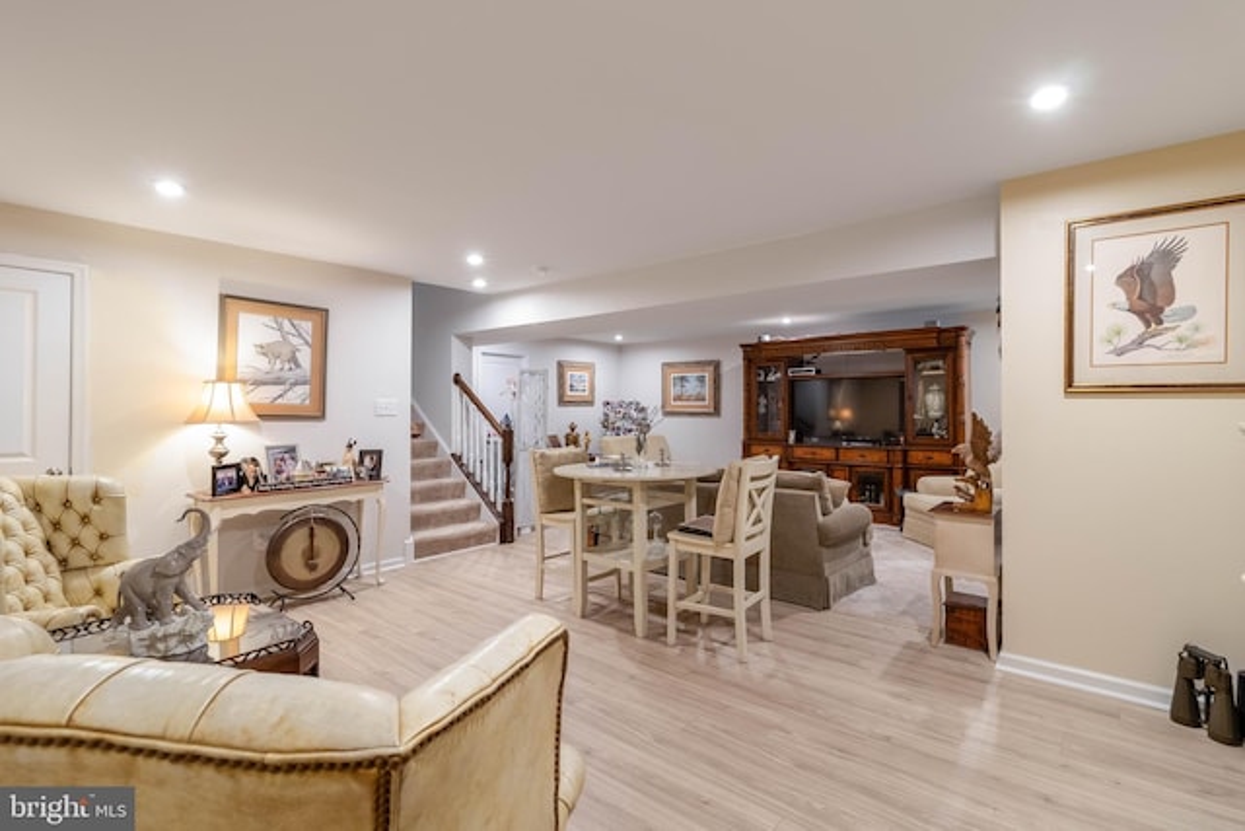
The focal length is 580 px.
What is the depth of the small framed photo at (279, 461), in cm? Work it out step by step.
Endpoints: (280, 444), (280, 483)
Physical size: about 28.6 cm
Size in pixels = 483 - 444 = 39 px
Depth = focal length * physical size / size in pixels = 580 * 28.6 / 39 = 425.3 cm
